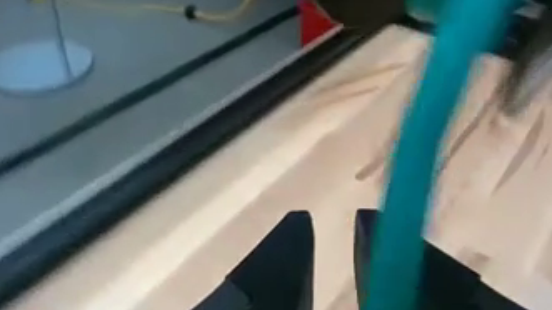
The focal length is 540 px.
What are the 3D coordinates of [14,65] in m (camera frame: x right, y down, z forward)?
(-1.015, -0.346, 2.058)

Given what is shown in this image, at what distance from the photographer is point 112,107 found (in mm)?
1880

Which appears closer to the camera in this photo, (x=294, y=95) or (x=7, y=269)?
(x=7, y=269)

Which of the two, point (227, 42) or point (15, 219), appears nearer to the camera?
point (15, 219)

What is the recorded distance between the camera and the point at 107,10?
100.49 inches

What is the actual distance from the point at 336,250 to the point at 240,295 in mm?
279

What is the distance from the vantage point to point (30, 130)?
68.96 inches

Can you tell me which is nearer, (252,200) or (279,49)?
(252,200)

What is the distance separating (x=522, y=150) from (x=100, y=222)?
32.5 centimetres

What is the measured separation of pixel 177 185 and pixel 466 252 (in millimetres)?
198

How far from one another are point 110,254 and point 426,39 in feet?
1.360

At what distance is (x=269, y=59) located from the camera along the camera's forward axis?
2.229 meters

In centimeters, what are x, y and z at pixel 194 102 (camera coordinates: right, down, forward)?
(-29.6, -19.0, 194.1)

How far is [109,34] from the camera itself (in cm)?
234.2

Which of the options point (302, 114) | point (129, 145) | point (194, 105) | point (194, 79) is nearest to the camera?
point (302, 114)

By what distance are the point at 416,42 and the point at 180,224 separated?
0.352m

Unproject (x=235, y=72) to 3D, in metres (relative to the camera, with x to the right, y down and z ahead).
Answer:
(-0.160, -0.326, 2.124)

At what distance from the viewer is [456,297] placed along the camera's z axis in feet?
0.223

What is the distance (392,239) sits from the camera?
7.2 cm

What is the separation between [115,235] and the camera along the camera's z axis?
34.2cm

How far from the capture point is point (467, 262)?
0.339 meters

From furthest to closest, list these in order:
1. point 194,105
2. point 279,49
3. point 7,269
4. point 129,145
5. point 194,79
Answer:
1. point 279,49
2. point 194,79
3. point 194,105
4. point 129,145
5. point 7,269

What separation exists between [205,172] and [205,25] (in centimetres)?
217.8
